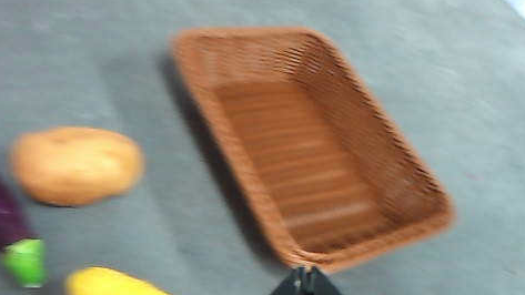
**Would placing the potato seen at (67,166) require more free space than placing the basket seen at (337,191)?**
no

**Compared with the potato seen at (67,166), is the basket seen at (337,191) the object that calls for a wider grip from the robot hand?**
yes

